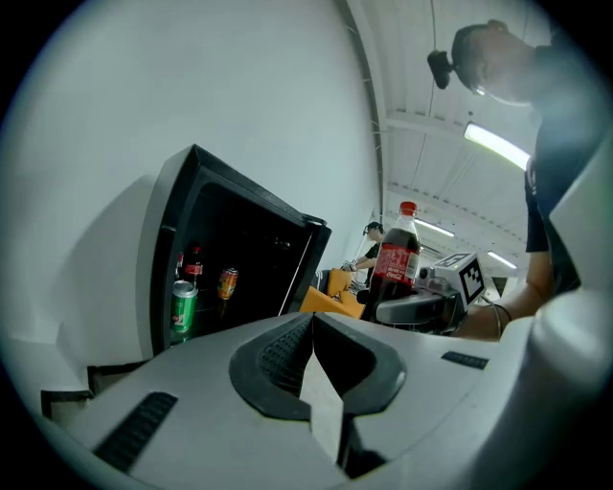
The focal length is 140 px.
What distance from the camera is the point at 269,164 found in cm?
67.0

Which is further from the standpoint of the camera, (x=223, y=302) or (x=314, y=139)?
(x=314, y=139)

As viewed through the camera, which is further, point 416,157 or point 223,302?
point 416,157

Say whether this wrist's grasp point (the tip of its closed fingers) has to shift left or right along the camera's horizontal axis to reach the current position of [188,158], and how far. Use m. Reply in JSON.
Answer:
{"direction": "left", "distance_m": 0.153}

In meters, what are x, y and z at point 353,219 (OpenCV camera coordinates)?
(0.712, -0.372, 2.179)

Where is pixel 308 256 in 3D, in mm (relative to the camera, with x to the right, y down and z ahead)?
(2, 42, 439)

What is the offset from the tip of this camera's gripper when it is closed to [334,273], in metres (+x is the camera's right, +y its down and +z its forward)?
(0.343, 0.343, 1.760)

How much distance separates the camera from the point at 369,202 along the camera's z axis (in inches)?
103.02

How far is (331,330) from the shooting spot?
8.5cm

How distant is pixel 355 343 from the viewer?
0.066 metres

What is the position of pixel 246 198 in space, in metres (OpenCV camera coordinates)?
(-0.105, -0.077, 0.230)

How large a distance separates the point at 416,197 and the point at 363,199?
1475mm

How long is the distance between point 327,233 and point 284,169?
0.543 metres

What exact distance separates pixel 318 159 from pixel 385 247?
987 mm

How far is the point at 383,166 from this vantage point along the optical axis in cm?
215.8

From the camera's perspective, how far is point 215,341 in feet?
0.202

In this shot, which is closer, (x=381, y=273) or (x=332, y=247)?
(x=381, y=273)

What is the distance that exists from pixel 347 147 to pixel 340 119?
0.996 ft

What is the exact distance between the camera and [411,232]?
0.625 feet

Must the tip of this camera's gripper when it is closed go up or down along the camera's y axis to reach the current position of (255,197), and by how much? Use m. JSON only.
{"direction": "up", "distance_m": 0.135}

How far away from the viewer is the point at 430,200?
245.6 centimetres

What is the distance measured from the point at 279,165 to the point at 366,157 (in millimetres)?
1536

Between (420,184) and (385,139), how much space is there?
4.510 ft

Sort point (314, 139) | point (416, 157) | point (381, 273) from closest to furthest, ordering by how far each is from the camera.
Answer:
point (381, 273)
point (314, 139)
point (416, 157)

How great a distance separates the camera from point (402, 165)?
211.0 cm

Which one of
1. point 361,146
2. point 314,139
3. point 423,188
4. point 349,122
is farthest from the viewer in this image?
point 423,188

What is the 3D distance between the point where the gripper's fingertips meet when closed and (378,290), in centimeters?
12.3
